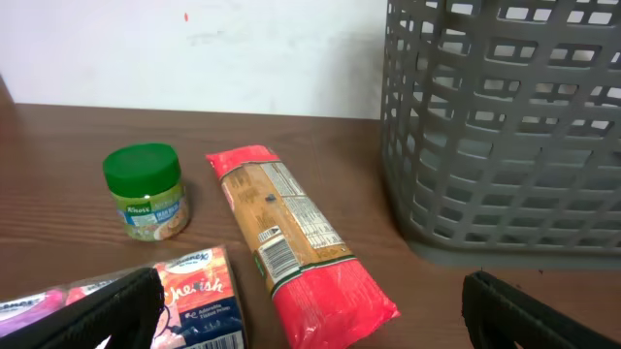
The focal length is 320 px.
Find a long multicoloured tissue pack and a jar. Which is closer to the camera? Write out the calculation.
Long multicoloured tissue pack: pixel (201, 320), depth ≈ 20.1 cm
Jar: pixel (141, 166), depth ≈ 29.1 cm
Depths: 20.1 < 29.1
Closer: long multicoloured tissue pack
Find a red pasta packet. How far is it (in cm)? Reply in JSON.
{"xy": [333, 303], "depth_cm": 24.0}
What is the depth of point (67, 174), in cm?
41.6
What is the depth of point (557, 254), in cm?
30.1
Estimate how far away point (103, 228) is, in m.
0.336
